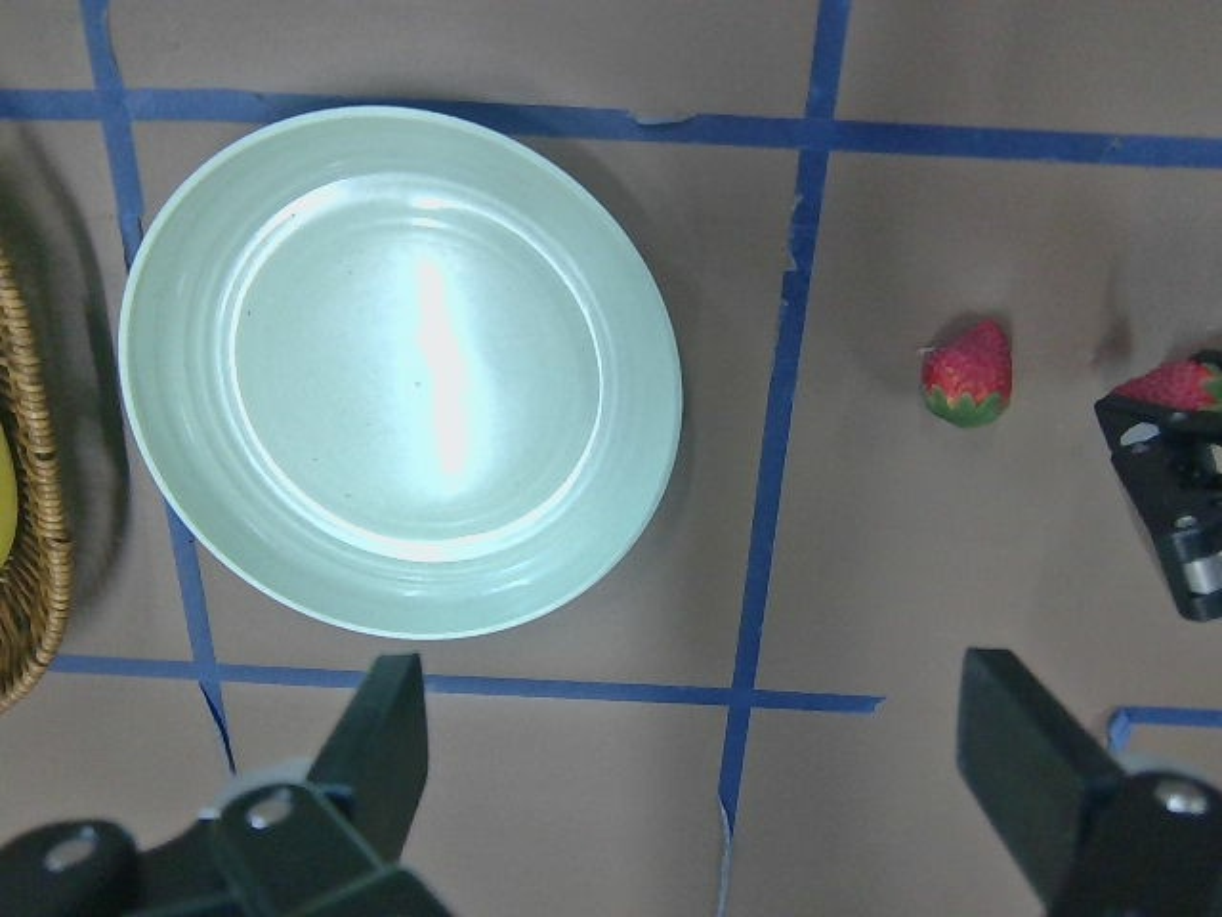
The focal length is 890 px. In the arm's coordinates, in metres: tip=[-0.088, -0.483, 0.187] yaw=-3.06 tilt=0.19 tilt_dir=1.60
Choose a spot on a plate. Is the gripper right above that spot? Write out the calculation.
Plate: at (401, 358)
Going straight down, the gripper lands at: (672, 385)
Gap right in the image ≈ -0.099 m
Gap up in the image ≈ 0.006 m
Image right, in the arm's axes = (cos(yaw), sin(yaw)) = (cos(-3.06), sin(-3.06)) = (-0.997, -0.082)
Image up, in the arm's axes = (-sin(yaw), cos(yaw)) = (0.082, -0.997)
Move = gap right × image right + gap up × image up = -0.099 × (-0.997, -0.082) + 0.006 × (0.082, -0.997) = (0.099, 0.002) m
Target = tip + move = (-0.088, -0.483) + (0.099, 0.002) = (0.011, -0.481) m
Distance to move = √(0.099² + 0.002²) = 0.099 m
Lined up (within 0.02 m)? 0.099 ≥ 0.02, so no
